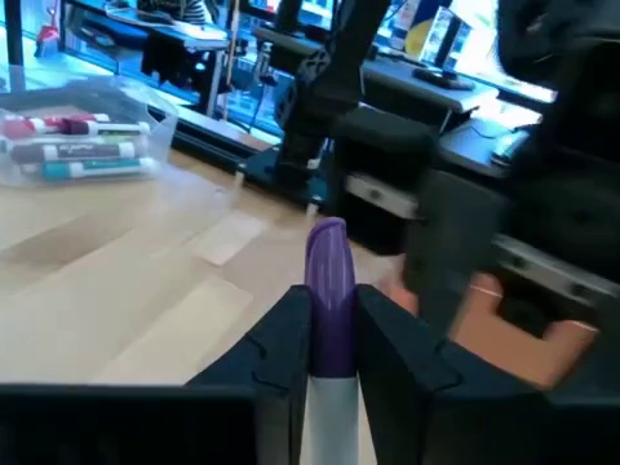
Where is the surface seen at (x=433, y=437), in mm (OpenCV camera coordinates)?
(17, 28, 57)

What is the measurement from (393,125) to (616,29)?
7.2 cm

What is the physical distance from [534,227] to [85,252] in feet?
1.101

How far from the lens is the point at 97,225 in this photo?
38.6 cm

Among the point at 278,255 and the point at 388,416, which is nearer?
the point at 388,416

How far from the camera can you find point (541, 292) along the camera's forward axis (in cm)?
16.3

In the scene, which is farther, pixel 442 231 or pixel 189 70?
pixel 189 70

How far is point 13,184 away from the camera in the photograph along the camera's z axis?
0.395 meters

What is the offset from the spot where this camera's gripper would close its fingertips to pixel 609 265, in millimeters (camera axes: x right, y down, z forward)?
(94, -9, 32)

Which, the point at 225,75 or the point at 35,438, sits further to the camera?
the point at 225,75

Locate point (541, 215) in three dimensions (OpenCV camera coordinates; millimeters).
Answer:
(82, -6, 151)

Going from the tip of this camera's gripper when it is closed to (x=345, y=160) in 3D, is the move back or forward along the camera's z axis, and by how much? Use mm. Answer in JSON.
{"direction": "forward", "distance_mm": 72}

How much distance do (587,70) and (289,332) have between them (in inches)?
4.77

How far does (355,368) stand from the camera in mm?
95

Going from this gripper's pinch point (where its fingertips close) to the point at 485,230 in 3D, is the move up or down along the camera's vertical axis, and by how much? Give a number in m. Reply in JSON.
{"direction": "up", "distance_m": 0.021}

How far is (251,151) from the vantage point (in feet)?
2.002

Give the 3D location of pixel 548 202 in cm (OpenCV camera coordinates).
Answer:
(8.2, -1.0, 14.9)

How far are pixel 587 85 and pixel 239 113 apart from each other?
238.2cm

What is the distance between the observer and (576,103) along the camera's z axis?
0.444ft

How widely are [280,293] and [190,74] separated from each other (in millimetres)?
2517

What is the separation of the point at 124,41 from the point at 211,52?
107.7 cm

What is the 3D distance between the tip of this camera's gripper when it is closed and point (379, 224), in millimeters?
97

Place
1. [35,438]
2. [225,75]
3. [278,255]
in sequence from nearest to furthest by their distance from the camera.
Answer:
[35,438] → [278,255] → [225,75]

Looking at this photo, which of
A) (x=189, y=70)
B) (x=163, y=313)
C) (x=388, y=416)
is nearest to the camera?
(x=388, y=416)

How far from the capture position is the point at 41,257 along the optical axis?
0.326 m

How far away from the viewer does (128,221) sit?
40.7 cm

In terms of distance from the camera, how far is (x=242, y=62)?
219.8 centimetres
